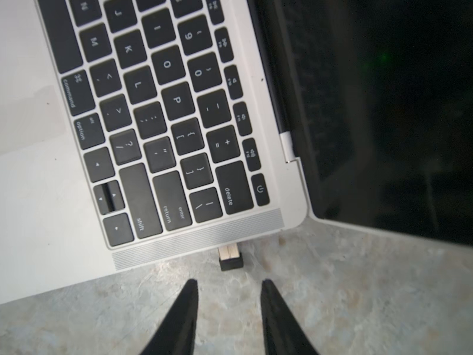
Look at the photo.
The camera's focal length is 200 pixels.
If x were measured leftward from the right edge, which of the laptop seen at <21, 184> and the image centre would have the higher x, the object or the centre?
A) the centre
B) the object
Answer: B) the object
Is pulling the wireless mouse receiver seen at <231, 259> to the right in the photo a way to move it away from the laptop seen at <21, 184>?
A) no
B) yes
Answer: B) yes
